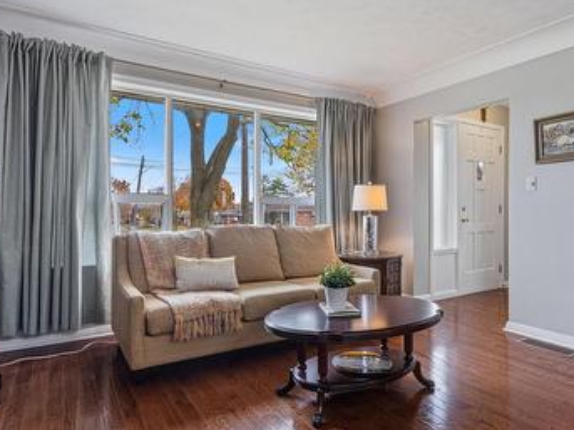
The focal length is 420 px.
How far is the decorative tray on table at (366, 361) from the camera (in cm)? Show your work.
Opposite edges: (331, 362), (393, 362)
Actual size: about 35.7 cm
Size in the image = 393 - 331 = 62 px
Distance from the camera = focal length * actual size / size in the image = 420 * 35.7 / 62 = 241.8 cm
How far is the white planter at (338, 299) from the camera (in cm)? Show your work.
Opposite edges: (324, 295), (348, 295)
Actual size: about 14.0 cm
Size in the image = 348 - 324 = 24 px
Distance from the camera = focal length * actual size / size in the image = 420 * 14.0 / 24 = 245.0 cm
